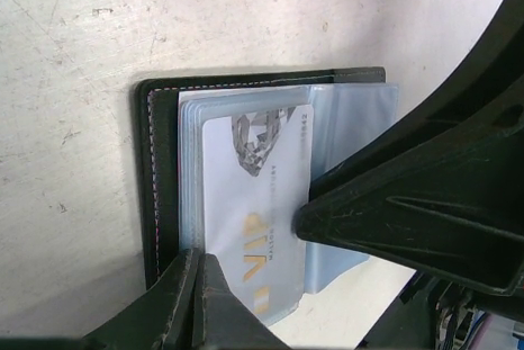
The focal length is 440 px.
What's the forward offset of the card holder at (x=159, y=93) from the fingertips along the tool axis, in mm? 30 millimetres
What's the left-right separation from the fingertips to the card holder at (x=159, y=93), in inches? left by 0.5 inches
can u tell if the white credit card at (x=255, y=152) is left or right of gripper right
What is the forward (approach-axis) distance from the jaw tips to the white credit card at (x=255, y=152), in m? 0.032 metres
